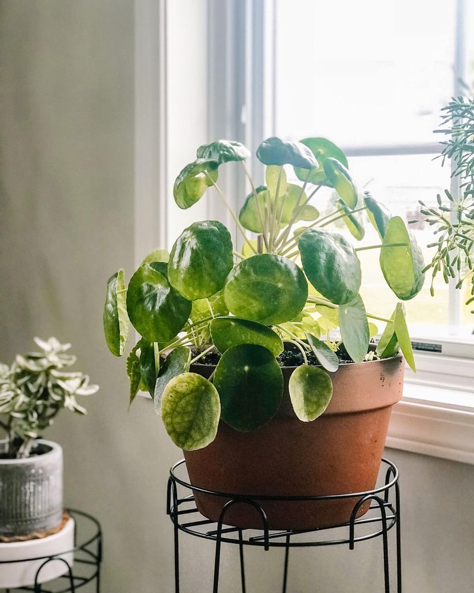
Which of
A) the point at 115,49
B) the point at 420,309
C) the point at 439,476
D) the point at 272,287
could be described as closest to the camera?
the point at 272,287

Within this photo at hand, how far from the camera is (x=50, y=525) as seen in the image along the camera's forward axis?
4.25 ft

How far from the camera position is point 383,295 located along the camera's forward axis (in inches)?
47.7

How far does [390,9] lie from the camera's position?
1.21m

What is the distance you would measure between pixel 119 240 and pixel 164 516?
0.60 metres

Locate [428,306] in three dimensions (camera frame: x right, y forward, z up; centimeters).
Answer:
(34, 116, -2)

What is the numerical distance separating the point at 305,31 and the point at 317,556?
1.02 metres

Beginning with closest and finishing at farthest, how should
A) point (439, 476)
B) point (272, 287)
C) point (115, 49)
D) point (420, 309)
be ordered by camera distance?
point (272, 287) → point (439, 476) → point (420, 309) → point (115, 49)

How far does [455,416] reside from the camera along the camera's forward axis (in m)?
0.94

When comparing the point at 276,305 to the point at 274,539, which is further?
the point at 274,539

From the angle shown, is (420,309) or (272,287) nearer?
(272,287)

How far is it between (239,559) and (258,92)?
3.12 ft

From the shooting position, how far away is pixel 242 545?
47.7 inches

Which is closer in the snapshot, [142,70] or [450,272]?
[450,272]

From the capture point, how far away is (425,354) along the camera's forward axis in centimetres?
115

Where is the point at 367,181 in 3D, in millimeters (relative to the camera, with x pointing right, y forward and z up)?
(251, 1246, 221)

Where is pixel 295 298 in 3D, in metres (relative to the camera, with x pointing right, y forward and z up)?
(0.06, 0.68, 0.00)

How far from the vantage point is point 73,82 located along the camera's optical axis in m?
1.51

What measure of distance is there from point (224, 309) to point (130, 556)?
34.9 inches

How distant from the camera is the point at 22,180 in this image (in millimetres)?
1641

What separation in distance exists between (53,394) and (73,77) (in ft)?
2.39

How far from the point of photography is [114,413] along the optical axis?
4.76 feet

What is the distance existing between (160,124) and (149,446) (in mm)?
673
